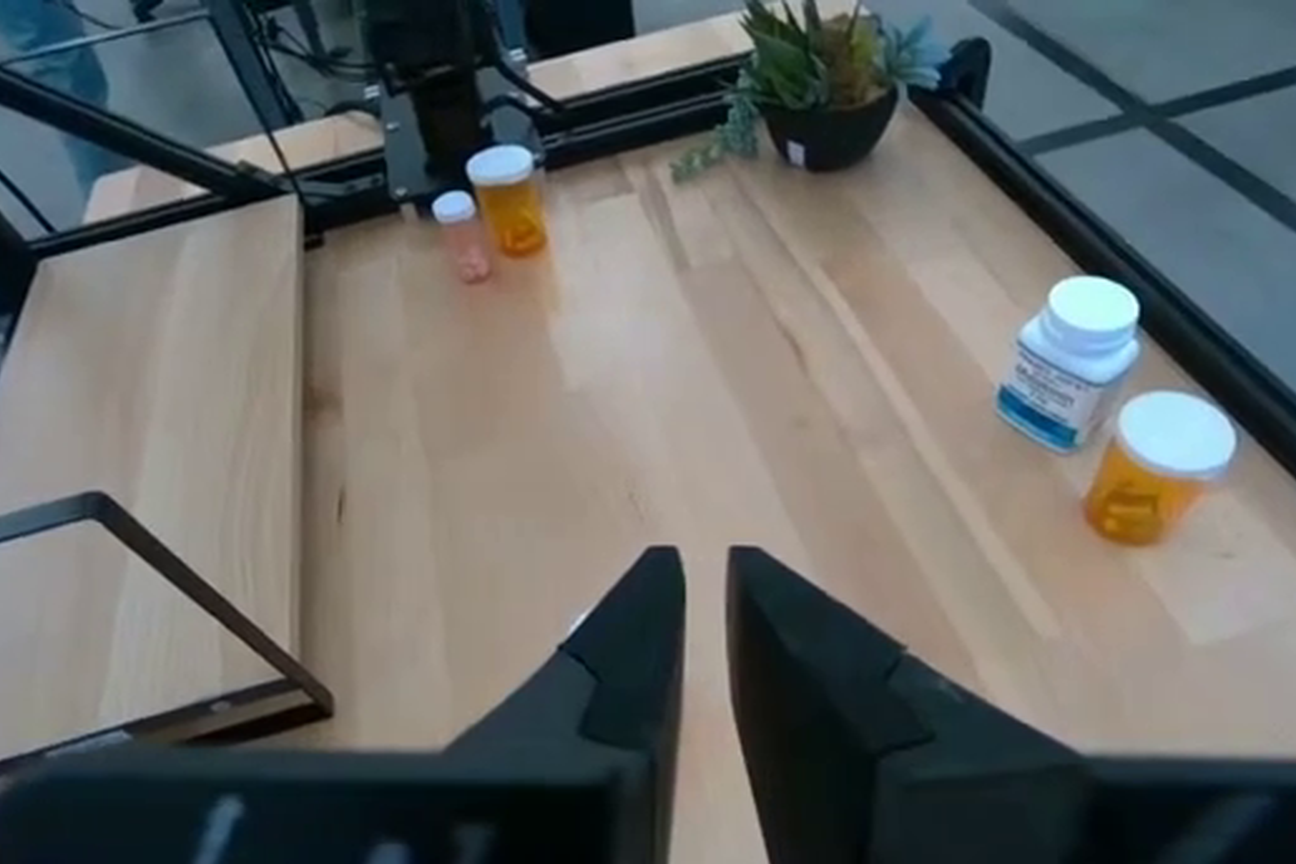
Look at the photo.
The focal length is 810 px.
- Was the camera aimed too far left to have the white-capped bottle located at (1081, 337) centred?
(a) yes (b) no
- a
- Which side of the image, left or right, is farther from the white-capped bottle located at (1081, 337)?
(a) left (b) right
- a
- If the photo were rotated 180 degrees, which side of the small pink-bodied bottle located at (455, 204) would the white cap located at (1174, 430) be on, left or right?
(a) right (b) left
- b
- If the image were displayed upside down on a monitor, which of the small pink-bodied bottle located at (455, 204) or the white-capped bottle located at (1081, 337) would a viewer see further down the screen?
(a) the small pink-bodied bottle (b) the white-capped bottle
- a
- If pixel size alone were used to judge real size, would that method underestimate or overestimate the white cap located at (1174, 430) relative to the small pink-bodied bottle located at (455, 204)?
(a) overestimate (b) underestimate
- a
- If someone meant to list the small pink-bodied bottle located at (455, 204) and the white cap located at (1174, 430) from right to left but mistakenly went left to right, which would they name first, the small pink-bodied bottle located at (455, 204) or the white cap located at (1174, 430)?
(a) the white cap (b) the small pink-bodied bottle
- b
